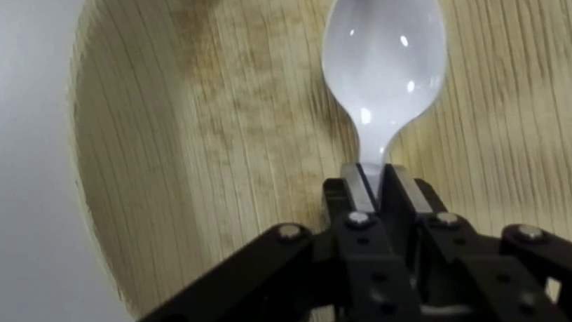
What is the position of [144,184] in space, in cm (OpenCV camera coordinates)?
(-6.0, 1.0, 20.5)

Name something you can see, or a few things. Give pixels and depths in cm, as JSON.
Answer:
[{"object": "white spoon", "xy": [384, 41], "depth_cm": 16.6}]

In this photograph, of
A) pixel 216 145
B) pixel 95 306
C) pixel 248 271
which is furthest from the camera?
pixel 95 306

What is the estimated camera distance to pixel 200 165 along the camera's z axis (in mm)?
203

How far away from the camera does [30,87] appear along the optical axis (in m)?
0.22

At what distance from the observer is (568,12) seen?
0.15 m

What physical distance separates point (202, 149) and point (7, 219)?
121 millimetres

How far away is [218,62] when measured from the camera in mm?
184

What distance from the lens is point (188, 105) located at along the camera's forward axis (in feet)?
0.64

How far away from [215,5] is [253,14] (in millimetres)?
14

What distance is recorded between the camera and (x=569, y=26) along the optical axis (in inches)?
6.12

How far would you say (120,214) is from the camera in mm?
204

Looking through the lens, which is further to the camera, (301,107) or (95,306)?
(95,306)

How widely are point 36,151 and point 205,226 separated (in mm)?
91

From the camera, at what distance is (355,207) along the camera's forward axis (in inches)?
5.30

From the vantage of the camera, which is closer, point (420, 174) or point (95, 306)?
point (420, 174)

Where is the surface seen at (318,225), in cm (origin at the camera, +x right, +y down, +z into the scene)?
(1.3, 2.6, 20.0)

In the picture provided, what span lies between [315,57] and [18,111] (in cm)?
14.5
